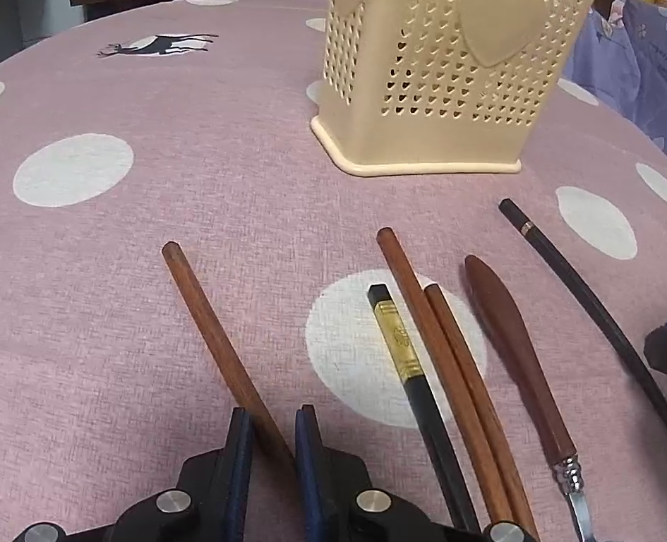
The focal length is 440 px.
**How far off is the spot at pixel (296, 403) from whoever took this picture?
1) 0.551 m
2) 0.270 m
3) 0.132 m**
3)

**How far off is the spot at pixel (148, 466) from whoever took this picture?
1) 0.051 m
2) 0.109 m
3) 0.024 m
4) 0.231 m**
2)

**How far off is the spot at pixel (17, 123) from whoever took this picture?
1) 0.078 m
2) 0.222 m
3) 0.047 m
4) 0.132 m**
2)

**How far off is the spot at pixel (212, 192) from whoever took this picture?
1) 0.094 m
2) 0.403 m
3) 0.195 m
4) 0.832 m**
3)

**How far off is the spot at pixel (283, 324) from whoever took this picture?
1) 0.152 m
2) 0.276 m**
1)

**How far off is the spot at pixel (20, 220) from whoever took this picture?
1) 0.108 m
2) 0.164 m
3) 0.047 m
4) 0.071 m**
2)

